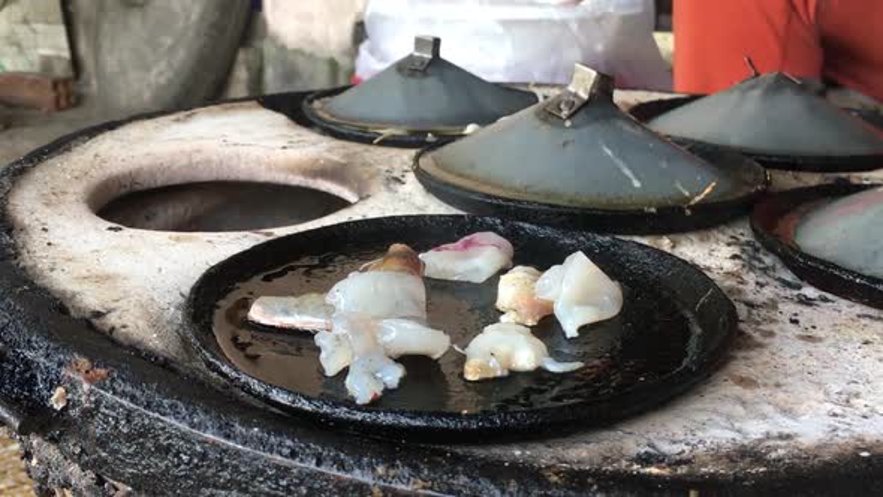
(1) What's the front-to-back distance from the pale seafood piece at 386,339 to the metal lid on pan at 585,157, relative to the camera, in cm? Leave out the unit.
Solution: 13.2
(2) What's the front-to-back distance from the cast iron griddle pan at 436,391 to the round hole in stove at 219,207, relative to the camera, in cm? Leave out the unit.
Solution: 27.8
(3) What's the front-to-back distance from pixel 121,303 to pixel 702,122, relative to the camera, in cm? Leave out the unit.
Solution: 22.7
(4) What's the front-to-back distance from the piece of raw squid at 374,351 to pixel 141,217, relative to the camera, in cm? Leave out the unit.
Solution: 22.5
